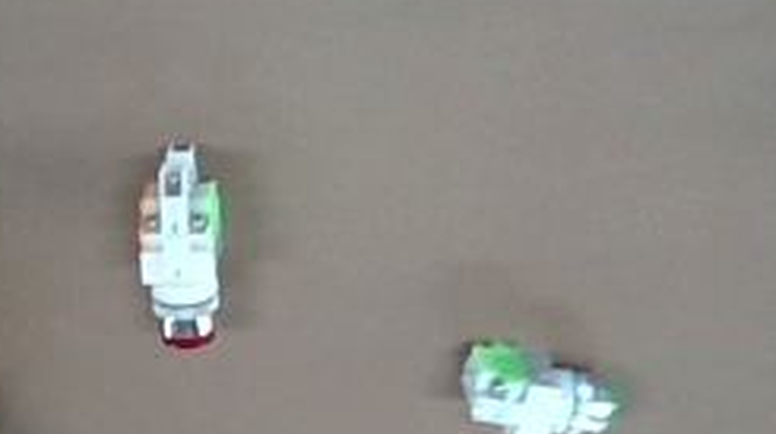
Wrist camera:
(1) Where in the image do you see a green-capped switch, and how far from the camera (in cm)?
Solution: 536,397, 51.3 centimetres
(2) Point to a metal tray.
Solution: I don't see a metal tray.
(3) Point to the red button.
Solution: 185,267
